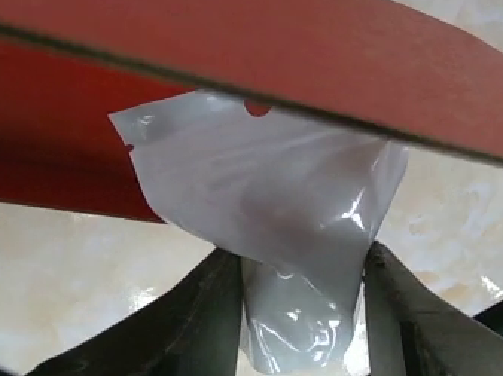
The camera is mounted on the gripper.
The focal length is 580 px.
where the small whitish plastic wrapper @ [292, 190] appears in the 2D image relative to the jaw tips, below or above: Above.
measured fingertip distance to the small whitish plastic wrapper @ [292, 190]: 28 millimeters.
